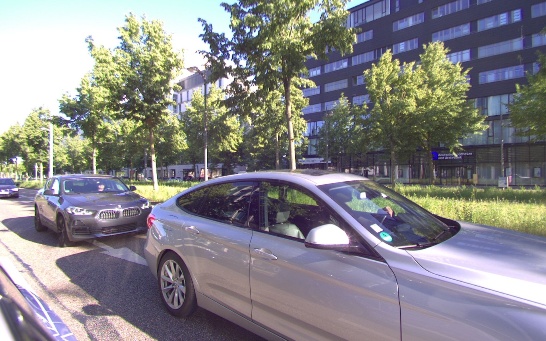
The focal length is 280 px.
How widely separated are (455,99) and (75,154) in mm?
69923

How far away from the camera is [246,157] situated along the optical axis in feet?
157

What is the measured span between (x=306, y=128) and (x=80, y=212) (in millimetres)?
23441

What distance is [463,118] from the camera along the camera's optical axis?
24.0 m

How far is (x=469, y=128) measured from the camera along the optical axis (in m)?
27.4

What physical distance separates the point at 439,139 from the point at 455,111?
261 cm

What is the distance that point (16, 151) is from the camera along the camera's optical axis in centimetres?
4401

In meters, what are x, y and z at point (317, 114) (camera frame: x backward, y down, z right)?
(-50.87, -9.58, 8.79)

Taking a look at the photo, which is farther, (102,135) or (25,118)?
(25,118)

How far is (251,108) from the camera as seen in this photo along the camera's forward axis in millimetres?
11010

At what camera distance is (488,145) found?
3518 centimetres

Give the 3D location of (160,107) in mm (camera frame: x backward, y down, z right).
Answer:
(-15388, -3282, -5853)

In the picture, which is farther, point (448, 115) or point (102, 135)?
point (448, 115)

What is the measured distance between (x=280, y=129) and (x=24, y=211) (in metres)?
18.0

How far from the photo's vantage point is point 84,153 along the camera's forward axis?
56816mm

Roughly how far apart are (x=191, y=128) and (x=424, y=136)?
25542 mm

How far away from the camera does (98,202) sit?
6.05 metres

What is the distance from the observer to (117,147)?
45854mm

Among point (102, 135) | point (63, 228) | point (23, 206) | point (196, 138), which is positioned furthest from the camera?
point (196, 138)

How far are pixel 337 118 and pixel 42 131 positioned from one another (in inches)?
1416

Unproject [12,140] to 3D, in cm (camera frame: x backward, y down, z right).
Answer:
(-4162, -411, -3764)

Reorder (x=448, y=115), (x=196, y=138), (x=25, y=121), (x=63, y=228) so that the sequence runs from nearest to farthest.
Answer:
(x=63, y=228) → (x=448, y=115) → (x=196, y=138) → (x=25, y=121)

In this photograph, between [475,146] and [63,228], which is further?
[475,146]
